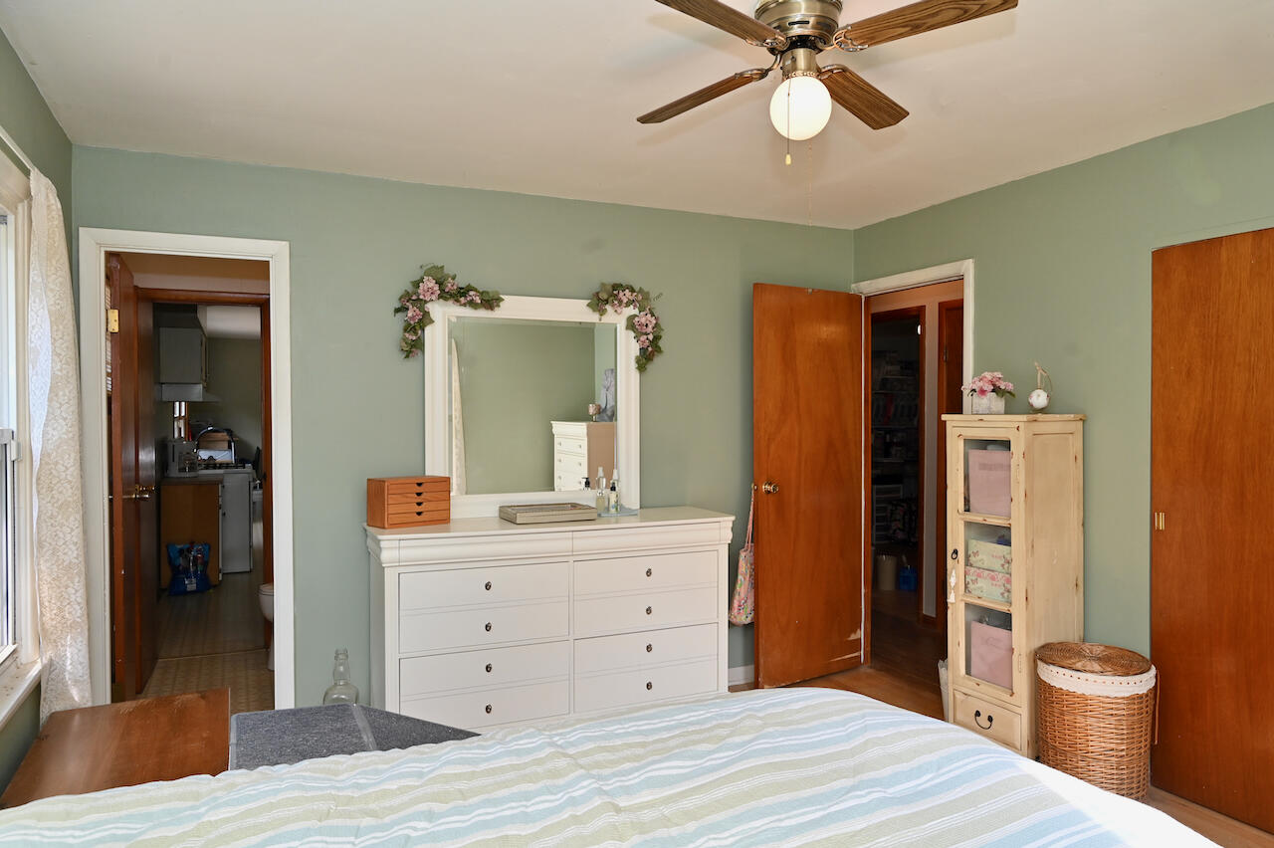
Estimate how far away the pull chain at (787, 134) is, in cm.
204.5
